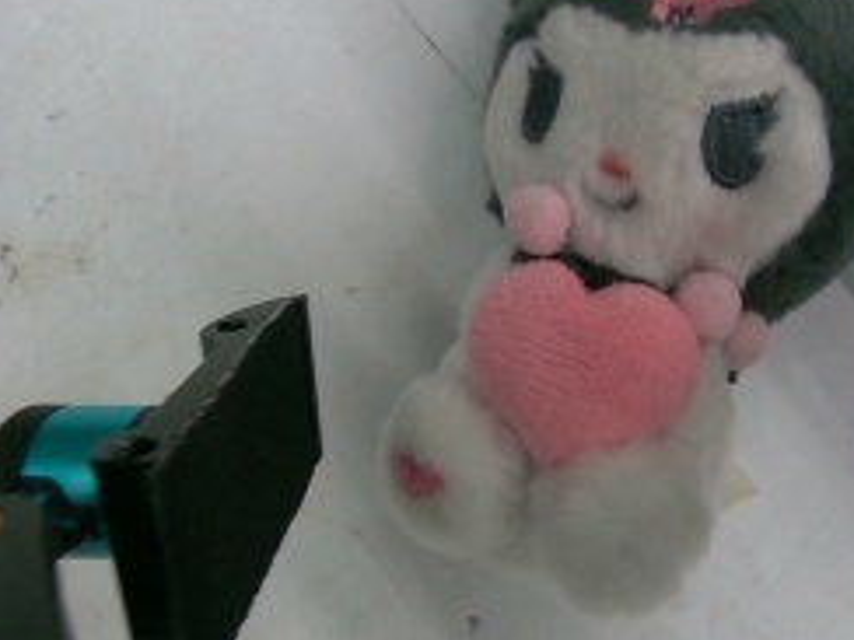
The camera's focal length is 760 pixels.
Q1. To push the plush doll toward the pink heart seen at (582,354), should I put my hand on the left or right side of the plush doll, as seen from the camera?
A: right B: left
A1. A

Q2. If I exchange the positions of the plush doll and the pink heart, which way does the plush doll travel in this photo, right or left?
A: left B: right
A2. A

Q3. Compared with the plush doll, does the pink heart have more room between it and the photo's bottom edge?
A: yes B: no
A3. B

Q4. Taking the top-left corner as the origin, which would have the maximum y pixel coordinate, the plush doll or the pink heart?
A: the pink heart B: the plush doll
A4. A

